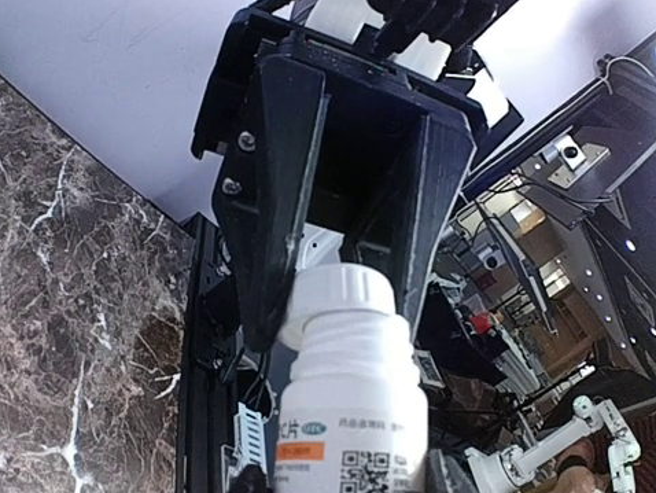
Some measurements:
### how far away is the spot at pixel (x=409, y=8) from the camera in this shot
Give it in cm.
Looking through the camera, the spot at pixel (x=409, y=8) is about 11.4 centimeters away.

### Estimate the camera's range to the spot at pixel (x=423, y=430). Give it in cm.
In camera coordinates, the spot at pixel (x=423, y=430) has a depth of 9.1 centimeters.

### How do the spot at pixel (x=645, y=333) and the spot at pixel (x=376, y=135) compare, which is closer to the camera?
Of the spot at pixel (x=645, y=333) and the spot at pixel (x=376, y=135), the shallower in depth is the spot at pixel (x=376, y=135).

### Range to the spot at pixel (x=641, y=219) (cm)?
The spot at pixel (x=641, y=219) sits 448.4 centimeters from the camera.

